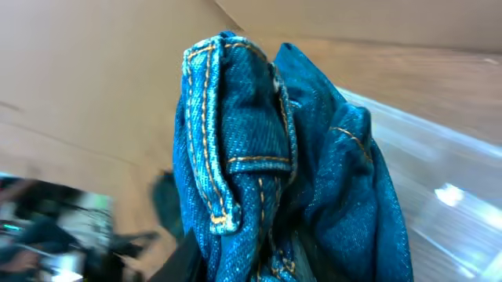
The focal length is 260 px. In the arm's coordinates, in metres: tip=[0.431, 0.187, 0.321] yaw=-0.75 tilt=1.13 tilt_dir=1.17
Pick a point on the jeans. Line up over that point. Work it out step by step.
Jeans: at (263, 153)
Where the gripper would land: (248, 233)
Error right in the picture ≈ 0.027 m
Error up in the picture ≈ 0.011 m
Picture right, in the arm's axes = (cos(yaw), sin(yaw)) = (cos(-0.75), sin(-0.75)) = (0.732, -0.682)
Picture up, in the arm's axes = (-sin(yaw), cos(yaw)) = (0.682, 0.732)
Move = error right · picture right + error up · picture up = 0.027 · (0.732, -0.682) + 0.011 · (0.682, 0.732) = (0.027, -0.010) m
Goal = tip + move = (0.431, 0.187) + (0.027, -0.010) = (0.458, 0.177) m
Distance to move = √(0.027² + (-0.010)²) = 0.029 m
Lined up before moving (within 0.02 m)? 0.029 ≥ 0.02, so no
